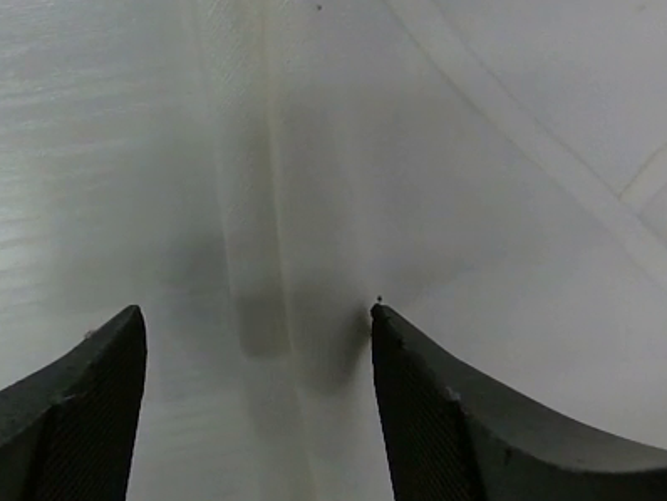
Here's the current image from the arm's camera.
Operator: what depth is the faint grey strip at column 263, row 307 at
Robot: 163 mm.
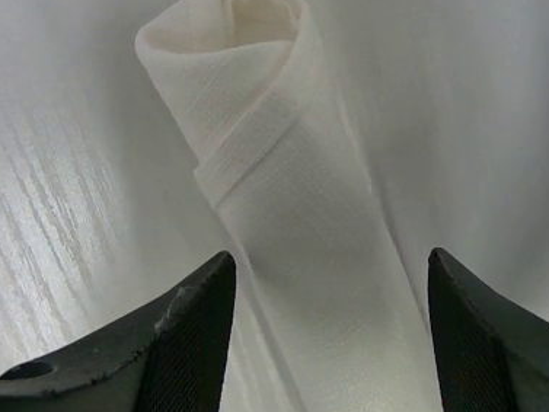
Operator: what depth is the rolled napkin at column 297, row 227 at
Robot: 167 mm.
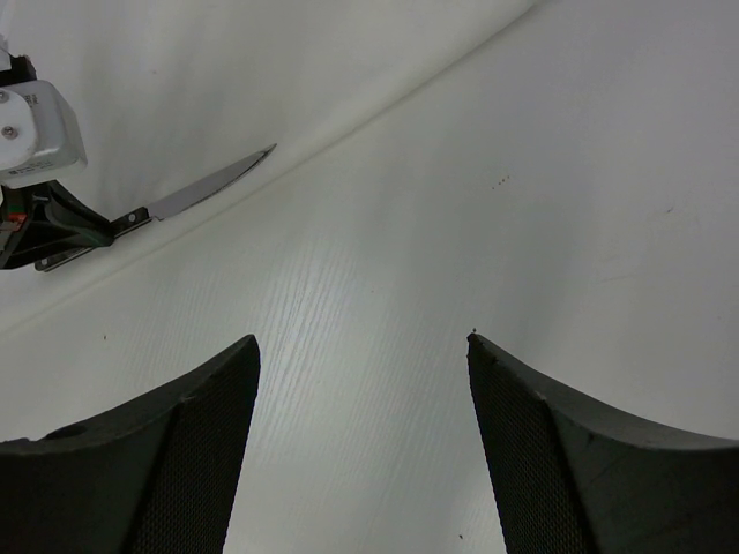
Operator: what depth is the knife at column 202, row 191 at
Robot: 363 mm.
